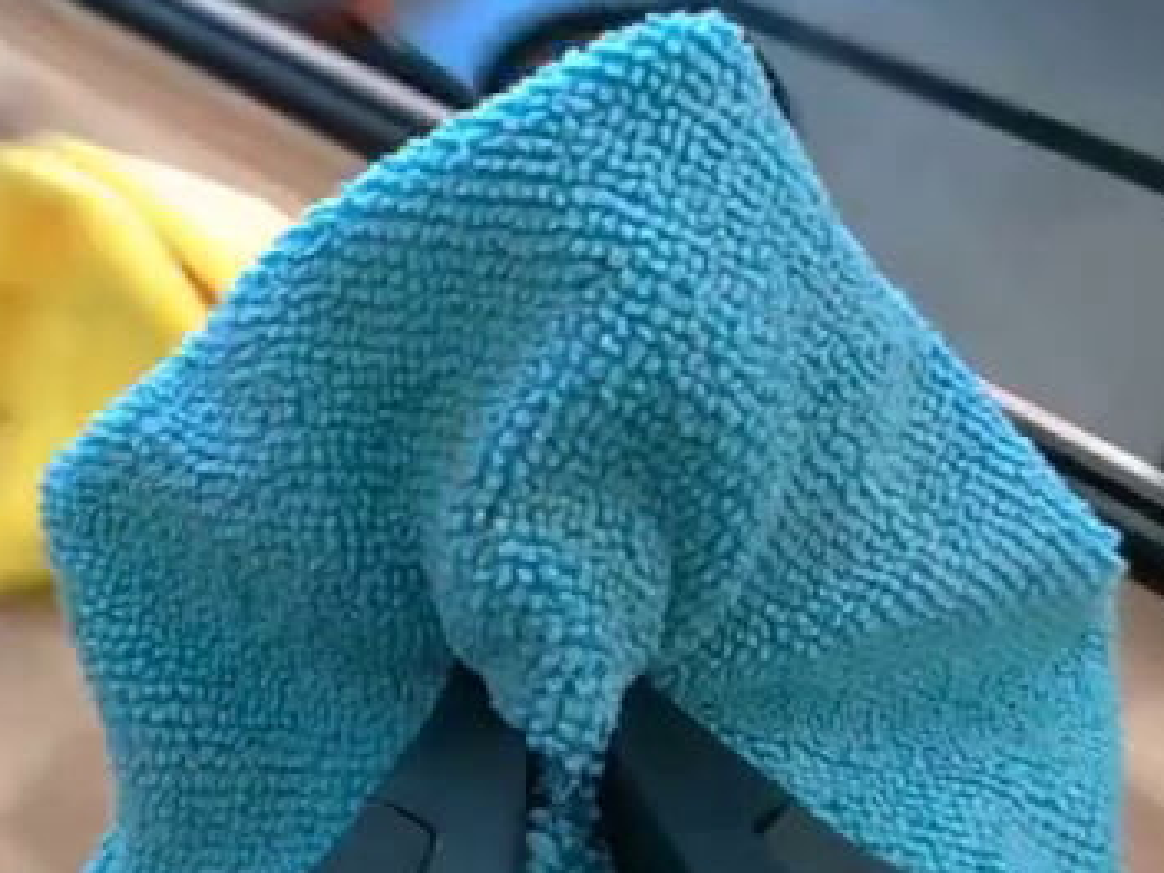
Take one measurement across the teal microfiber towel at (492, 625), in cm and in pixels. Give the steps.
Actual span: about 10.2 cm
Opposite edges: (117, 775), (1005, 421)
Apparent span = sqrt((1005 - 117)^2 + (775 - 421)^2) = 956 px
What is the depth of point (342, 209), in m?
0.10
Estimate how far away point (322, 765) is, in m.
0.11
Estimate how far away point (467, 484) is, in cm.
9.6
